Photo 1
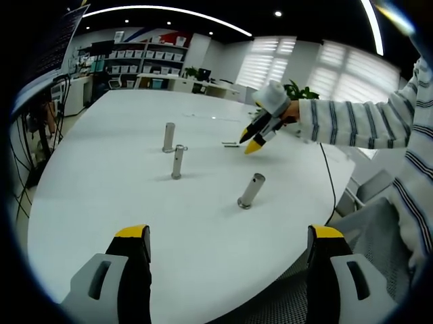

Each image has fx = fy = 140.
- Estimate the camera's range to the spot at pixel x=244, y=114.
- 89.0 centimetres
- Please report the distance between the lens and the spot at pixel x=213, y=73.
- 473.9 centimetres
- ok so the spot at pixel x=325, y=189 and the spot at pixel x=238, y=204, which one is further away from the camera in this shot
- the spot at pixel x=325, y=189
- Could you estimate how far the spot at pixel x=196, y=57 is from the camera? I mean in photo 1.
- 393.1 centimetres
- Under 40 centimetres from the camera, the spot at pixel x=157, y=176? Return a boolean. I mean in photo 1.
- true
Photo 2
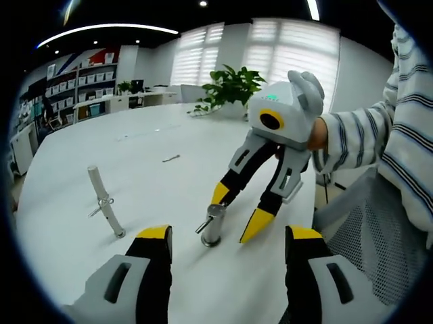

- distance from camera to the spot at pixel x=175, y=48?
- 298.0 centimetres
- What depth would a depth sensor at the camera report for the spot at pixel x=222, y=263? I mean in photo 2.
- 14.8 centimetres
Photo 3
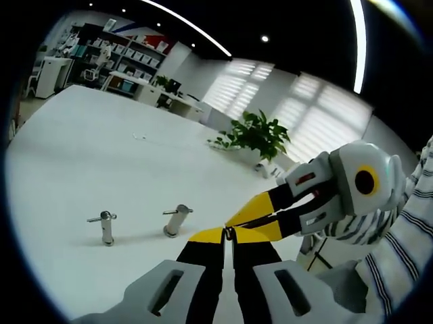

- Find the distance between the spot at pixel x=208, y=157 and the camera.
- 64.7 centimetres
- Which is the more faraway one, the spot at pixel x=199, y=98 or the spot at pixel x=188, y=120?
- the spot at pixel x=199, y=98
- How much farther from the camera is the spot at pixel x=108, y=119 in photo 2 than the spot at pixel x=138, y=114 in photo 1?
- 15.9 centimetres
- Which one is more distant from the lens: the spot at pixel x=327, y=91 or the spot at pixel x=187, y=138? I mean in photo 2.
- the spot at pixel x=327, y=91
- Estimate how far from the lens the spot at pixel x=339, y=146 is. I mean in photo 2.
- 16.3 centimetres
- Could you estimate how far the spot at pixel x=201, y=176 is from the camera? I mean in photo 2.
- 30.3 centimetres
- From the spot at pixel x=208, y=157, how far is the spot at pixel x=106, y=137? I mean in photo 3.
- 43.7 centimetres
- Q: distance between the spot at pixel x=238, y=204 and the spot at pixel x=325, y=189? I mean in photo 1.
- 35.8 centimetres
